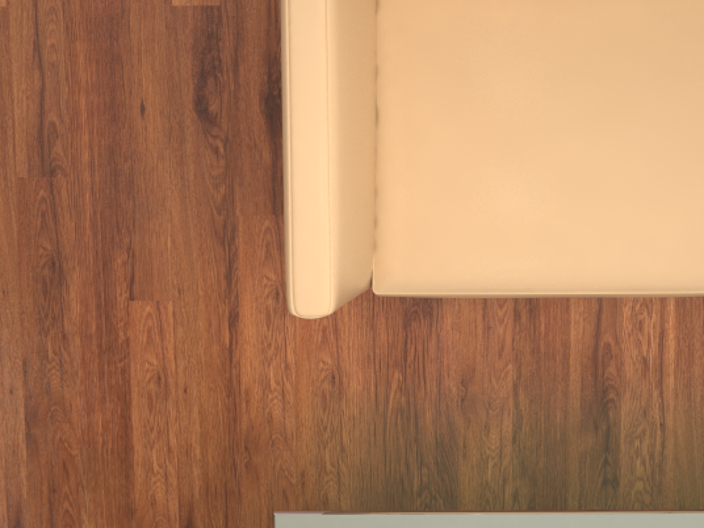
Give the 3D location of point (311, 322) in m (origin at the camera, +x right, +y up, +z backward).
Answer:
(-0.09, -0.13, -2.65)

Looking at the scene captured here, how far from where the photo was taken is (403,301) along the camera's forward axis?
2.63 meters

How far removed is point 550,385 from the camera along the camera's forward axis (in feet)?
8.63

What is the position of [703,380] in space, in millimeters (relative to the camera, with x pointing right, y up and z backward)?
(803, -266, -2610)

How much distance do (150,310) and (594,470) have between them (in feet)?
3.55

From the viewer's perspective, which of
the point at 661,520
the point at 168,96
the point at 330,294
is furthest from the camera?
the point at 168,96

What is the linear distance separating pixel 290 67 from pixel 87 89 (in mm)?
958

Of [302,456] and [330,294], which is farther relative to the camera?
[302,456]

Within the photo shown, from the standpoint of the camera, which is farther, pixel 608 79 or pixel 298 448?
pixel 298 448

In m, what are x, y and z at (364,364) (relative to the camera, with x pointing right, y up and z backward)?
(0.03, -0.23, -2.65)

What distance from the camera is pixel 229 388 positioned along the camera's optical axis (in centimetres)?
267

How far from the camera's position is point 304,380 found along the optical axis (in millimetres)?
2656

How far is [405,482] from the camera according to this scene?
2.66 metres

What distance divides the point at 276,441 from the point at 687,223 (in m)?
1.07

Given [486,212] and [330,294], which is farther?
[486,212]

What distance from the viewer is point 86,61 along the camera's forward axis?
2.63 metres

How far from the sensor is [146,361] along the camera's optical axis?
2.67 meters

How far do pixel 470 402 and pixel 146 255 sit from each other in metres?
0.81

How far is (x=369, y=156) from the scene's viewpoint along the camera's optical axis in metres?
2.14

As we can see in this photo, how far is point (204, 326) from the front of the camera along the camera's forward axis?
2.66m

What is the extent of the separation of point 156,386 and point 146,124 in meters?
0.60

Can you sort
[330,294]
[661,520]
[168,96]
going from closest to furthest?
[330,294]
[661,520]
[168,96]

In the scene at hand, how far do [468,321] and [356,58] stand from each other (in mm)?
838
